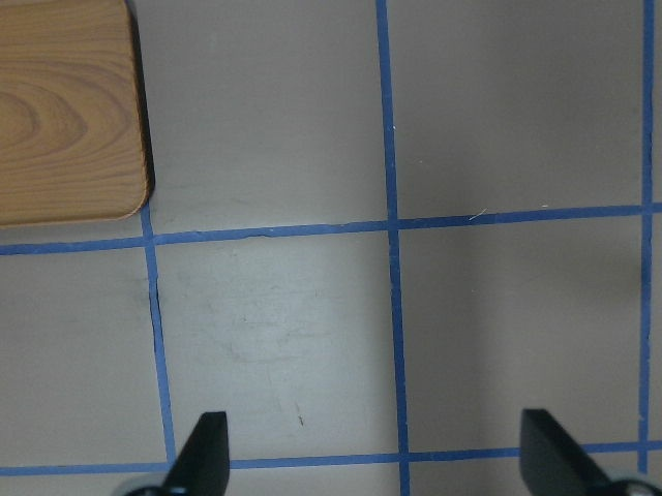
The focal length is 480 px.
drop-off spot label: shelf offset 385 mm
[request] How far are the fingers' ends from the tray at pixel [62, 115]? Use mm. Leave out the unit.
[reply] 448
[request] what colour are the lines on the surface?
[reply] the lines are blue.
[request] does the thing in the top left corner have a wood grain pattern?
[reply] yes, it has a wood grain pattern.
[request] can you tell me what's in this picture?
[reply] it's a view looking down at a grey surface marked into a grid, with part of a wood-look board or tray in the top left and dark gripper tips at the bottom edge.
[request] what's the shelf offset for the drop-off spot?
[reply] the shelf offset is 385 mm.
